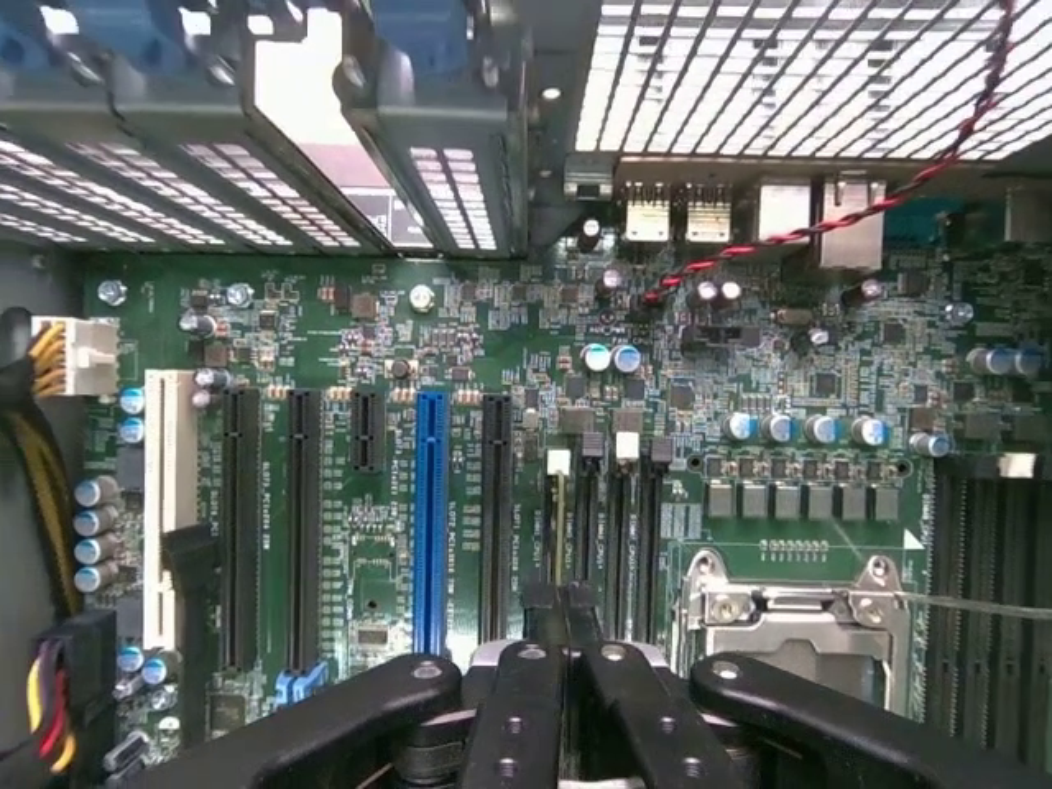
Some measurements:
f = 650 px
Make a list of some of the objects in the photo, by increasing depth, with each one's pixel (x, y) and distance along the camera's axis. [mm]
metal ventilation grille: [848, 79]; 127 mm
cylindrical capacitor: [868, 291]; 194 mm
white expansion slot: [171, 436]; 195 mm
cylindrical capacitor: [821, 429]; 199 mm
cylindrical capacitor: [865, 431]; 199 mm
cylindrical capacitor: [931, 446]; 199 mm
cylindrical capacitor: [737, 426]; 199 mm
cylindrical capacitor: [627, 359]; 199 mm
cylindrical capacitor: [983, 360]; 199 mm
cylindrical capacitor: [595, 357]; 199 mm
cylindrical capacitor: [775, 428]; 199 mm
black memory slot: [497, 442]; 200 mm
black memory slot: [304, 406]; 200 mm
cylindrical capacitor: [130, 431]; 201 mm
blue expansion slot: [429, 516]; 201 mm
cylindrical capacitor: [87, 523]; 202 mm
cylindrical capacitor: [92, 492]; 202 mm
cylindrical capacitor: [89, 551]; 202 mm
cylindrical capacitor: [91, 579]; 203 mm
black expansion slot: [240, 520]; 203 mm

